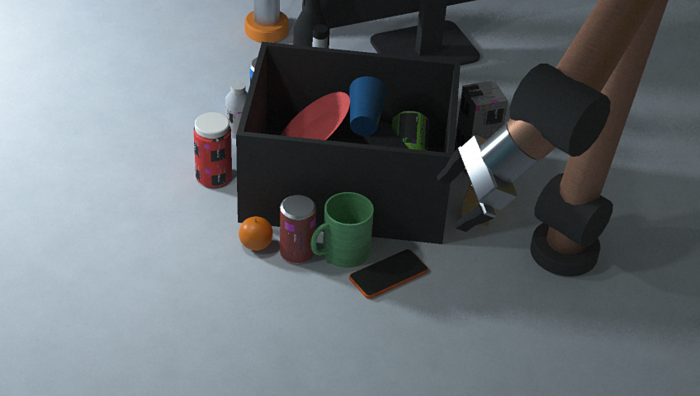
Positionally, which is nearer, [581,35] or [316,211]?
[581,35]

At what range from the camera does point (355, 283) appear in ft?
7.613

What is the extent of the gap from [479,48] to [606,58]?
1.079 meters

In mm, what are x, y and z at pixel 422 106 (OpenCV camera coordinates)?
(148, -187, 2565)

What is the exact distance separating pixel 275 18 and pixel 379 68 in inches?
17.90

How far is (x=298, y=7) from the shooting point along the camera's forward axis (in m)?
3.007

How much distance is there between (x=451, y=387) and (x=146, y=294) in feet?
1.906

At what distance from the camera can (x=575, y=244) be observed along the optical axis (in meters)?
2.348

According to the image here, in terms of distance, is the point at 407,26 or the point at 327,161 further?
the point at 407,26

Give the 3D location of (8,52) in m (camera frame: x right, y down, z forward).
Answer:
(-0.768, -0.328, 2.816)

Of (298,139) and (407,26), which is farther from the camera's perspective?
(407,26)

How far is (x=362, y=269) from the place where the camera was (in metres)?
2.347

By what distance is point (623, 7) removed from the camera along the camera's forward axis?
6.230ft

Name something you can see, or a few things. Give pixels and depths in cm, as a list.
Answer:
- plate (319, 117): 250.6 cm
- cup (366, 105): 239.1 cm

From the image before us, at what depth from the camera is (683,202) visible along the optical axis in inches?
100.14

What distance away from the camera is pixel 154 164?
2.554 metres

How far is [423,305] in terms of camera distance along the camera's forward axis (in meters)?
2.297

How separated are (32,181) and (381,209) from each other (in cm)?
70.7
